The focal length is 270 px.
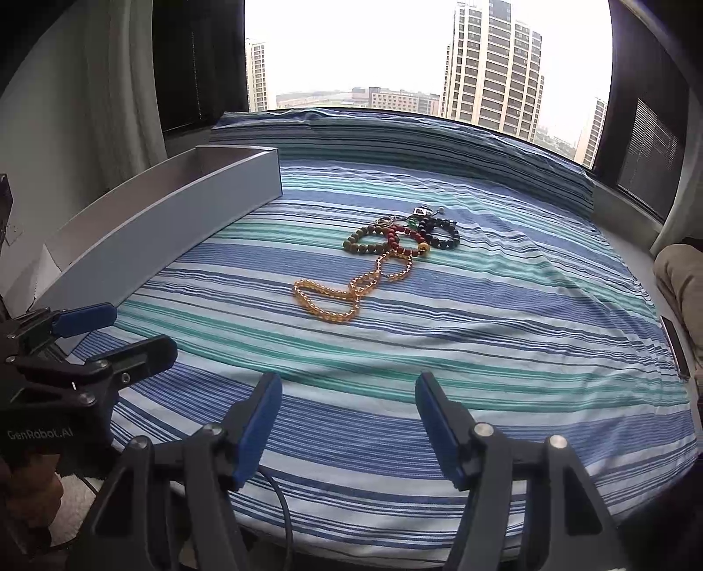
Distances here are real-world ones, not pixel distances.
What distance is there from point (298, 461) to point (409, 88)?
92.0 cm

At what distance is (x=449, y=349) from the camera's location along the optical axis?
0.25 m

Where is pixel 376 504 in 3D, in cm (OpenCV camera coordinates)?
(2.2, 14.8, 15.8)

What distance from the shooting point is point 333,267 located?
341 millimetres

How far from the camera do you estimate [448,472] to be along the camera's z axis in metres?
0.07

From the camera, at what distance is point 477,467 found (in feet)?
0.20

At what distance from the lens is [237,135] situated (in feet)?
2.13

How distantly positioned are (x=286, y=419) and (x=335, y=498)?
7.7 cm

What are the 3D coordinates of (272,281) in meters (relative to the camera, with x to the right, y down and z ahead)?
(-0.091, -0.026, 0.320)

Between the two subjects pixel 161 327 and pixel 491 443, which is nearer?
pixel 491 443

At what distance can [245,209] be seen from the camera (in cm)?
43.1

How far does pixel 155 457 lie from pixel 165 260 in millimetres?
367

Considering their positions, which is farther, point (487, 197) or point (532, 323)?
point (487, 197)

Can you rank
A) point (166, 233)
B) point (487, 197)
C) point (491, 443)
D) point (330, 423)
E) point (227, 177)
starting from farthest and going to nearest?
point (487, 197) > point (227, 177) > point (166, 233) > point (330, 423) > point (491, 443)

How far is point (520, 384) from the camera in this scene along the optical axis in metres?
0.22

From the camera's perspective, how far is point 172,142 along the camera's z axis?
685 millimetres

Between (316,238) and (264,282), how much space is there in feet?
0.36

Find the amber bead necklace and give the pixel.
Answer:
(333, 292)
